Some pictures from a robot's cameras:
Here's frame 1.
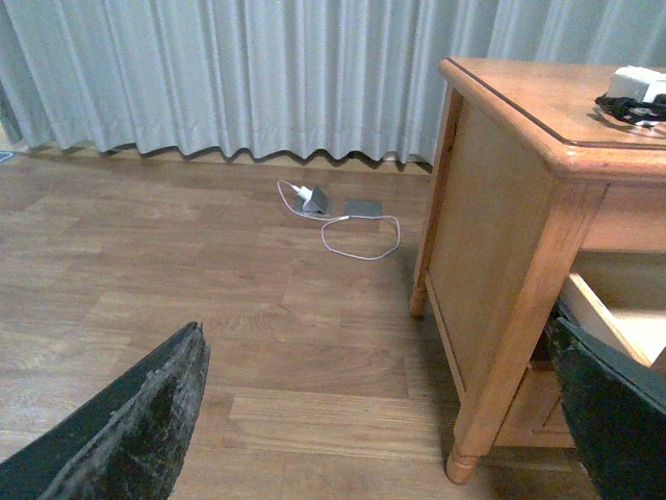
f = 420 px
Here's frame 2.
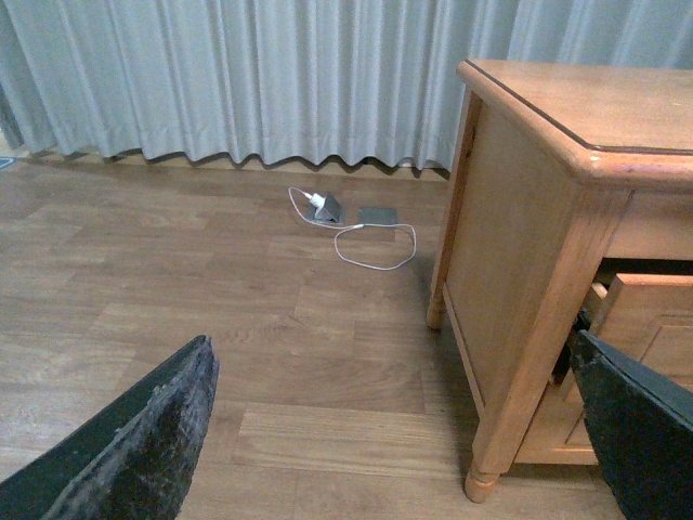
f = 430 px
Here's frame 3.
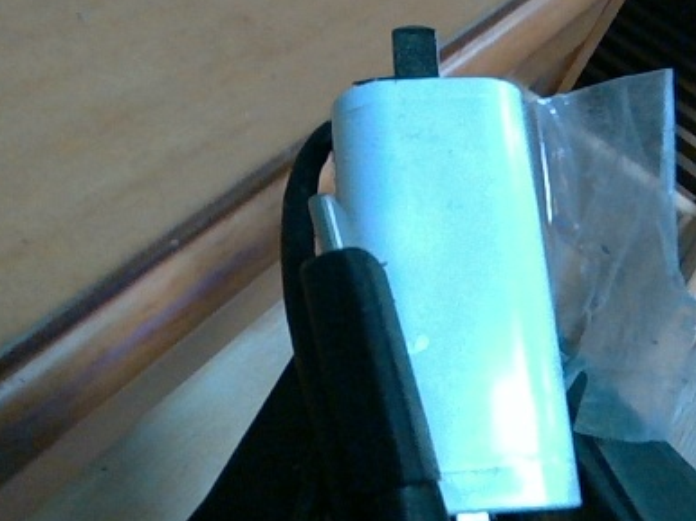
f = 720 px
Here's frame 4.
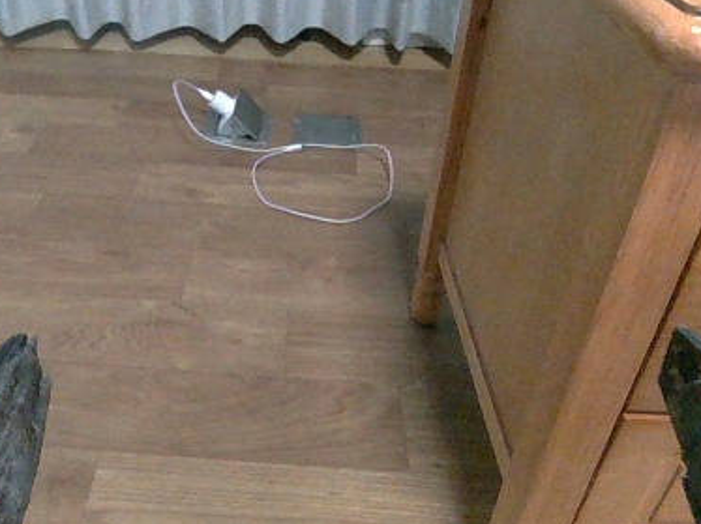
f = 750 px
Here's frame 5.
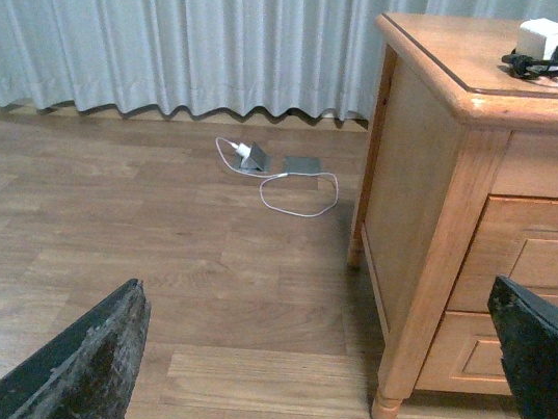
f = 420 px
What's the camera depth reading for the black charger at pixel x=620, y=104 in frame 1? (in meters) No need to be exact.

The camera is 0.3m from the black charger at pixel x=620, y=104 in frame 1.

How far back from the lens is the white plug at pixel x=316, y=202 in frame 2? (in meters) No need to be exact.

I'd estimate 1.4m.

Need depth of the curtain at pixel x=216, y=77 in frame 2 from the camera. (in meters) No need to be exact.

Its depth is about 1.5m.

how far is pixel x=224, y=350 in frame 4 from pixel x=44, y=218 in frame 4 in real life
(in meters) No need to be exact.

Roughly 0.4m in a straight line.

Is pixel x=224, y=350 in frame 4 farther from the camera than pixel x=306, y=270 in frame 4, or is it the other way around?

Pixel x=306, y=270 in frame 4 is more distant.

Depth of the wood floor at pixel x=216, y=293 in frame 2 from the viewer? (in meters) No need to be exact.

About 1.0m.

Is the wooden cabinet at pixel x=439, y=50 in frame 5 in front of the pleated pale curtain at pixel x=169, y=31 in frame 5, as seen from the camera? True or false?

true

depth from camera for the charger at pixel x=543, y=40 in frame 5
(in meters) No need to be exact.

0.4m, roughly.

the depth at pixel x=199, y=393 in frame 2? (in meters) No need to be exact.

Pixel x=199, y=393 in frame 2 sits about 0.1m away.

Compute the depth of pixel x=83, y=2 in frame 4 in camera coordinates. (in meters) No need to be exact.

It's about 1.5m away.

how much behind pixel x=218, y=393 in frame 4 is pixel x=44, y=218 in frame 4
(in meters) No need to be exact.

It's 0.2m farther away.

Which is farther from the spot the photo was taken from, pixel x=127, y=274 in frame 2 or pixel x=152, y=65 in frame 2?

Pixel x=152, y=65 in frame 2 is the farther one.

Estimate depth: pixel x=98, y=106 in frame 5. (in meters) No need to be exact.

That's 1.7m.

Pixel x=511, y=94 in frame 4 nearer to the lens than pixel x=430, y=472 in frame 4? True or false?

true

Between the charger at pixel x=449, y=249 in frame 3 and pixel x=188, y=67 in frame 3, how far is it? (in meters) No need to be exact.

Best guess: 0.1m.

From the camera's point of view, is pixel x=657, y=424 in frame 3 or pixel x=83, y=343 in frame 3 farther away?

I think pixel x=83, y=343 in frame 3.

